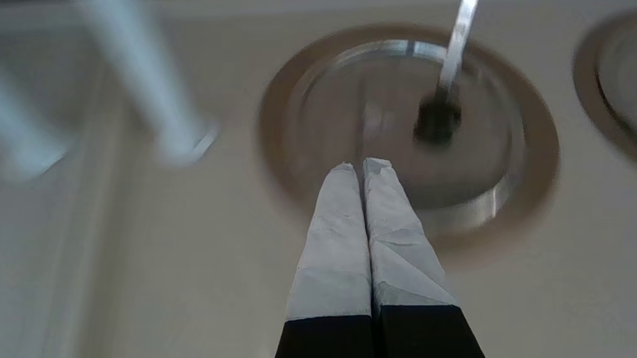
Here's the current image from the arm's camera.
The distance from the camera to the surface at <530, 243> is 359 millimetres.
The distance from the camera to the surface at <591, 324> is 319 millimetres.
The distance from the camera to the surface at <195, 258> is 357 millimetres.
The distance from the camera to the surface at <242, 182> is 398 millimetres.
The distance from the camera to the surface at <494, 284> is 339 millimetres.
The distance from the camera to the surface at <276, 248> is 361 millimetres.
